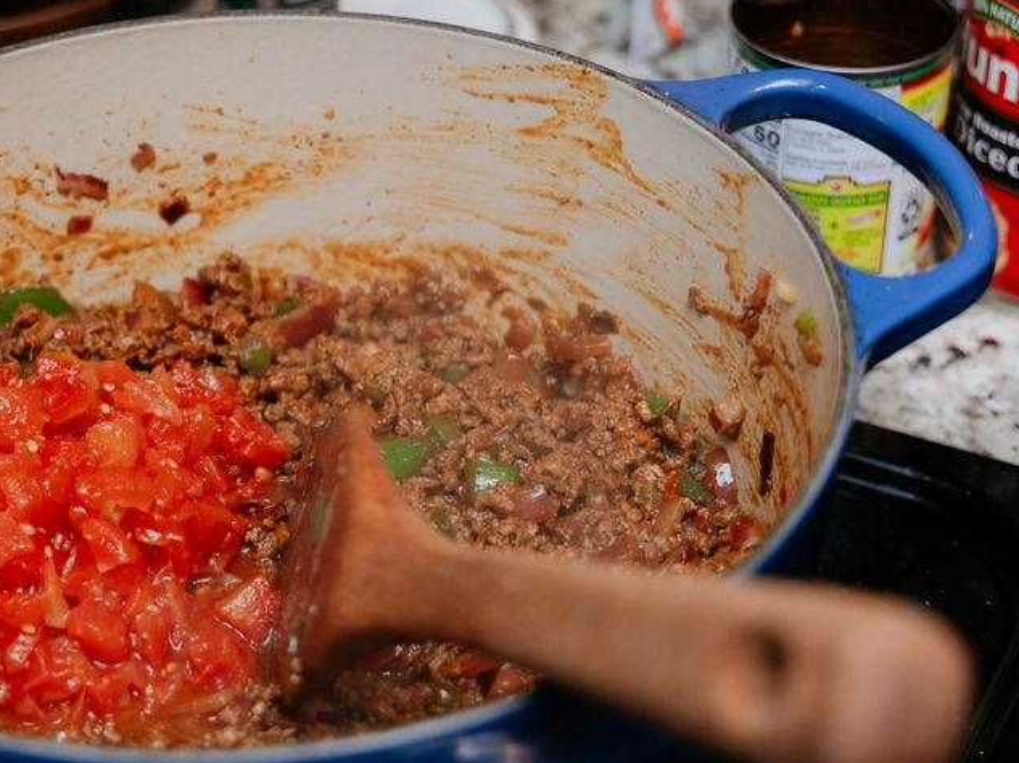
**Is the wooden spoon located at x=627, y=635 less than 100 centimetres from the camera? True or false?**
True.

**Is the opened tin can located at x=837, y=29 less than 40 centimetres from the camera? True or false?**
False.

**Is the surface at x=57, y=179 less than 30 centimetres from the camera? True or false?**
False.

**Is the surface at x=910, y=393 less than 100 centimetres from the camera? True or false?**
True.

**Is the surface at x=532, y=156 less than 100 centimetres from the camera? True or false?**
True.

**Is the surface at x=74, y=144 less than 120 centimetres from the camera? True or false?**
True.

